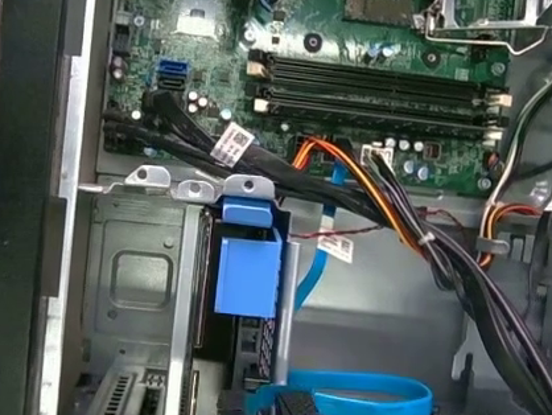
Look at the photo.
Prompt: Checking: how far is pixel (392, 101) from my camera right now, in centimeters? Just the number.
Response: 32.6

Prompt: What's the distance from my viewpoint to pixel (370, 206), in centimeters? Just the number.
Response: 28.2

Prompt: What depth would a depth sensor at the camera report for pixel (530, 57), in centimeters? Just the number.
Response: 35.6

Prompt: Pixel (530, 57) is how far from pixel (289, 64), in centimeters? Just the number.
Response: 16.2

